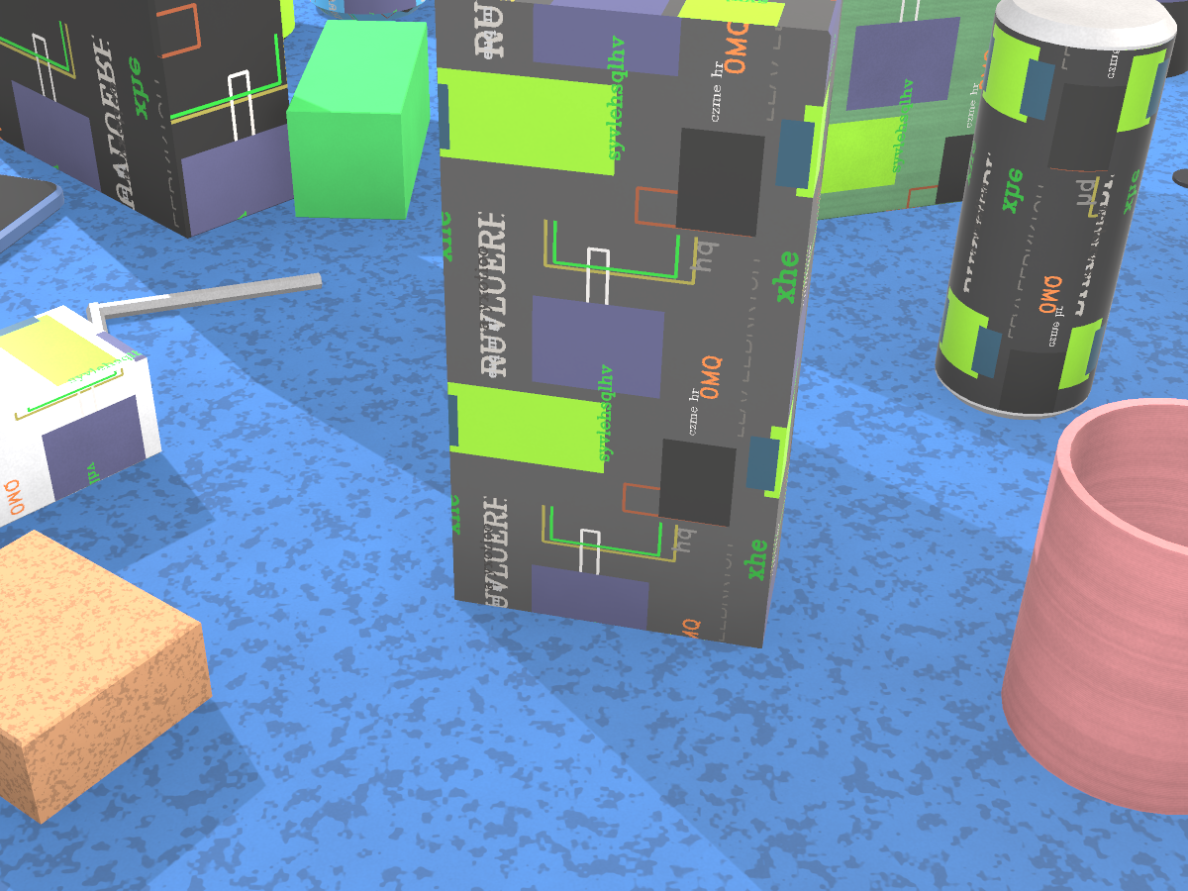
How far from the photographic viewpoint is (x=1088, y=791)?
1.235 feet

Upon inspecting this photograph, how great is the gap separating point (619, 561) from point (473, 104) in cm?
13.0

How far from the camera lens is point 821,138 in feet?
1.124

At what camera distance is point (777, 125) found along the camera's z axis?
1.102ft

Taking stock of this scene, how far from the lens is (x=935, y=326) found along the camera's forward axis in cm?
57.0

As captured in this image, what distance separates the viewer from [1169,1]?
76.8 centimetres

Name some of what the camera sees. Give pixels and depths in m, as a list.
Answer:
- hex key [199,298]: 0.566 m
- can [1049,199]: 0.470 m

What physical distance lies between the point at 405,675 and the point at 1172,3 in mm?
570

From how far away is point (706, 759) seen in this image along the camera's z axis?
0.384 metres

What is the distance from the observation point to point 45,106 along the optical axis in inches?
25.56

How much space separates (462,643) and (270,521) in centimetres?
8.1

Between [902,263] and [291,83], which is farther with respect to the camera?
[291,83]

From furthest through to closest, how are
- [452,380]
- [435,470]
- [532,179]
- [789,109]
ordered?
[435,470] > [452,380] > [532,179] > [789,109]

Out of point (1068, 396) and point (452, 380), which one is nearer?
point (452, 380)

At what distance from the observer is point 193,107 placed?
0.591m

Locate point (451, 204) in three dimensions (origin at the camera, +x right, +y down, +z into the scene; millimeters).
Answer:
(-34, -57, 364)

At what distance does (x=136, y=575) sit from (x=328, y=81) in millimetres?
271

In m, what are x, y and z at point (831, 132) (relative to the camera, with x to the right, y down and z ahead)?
(0.095, -0.126, 0.620)
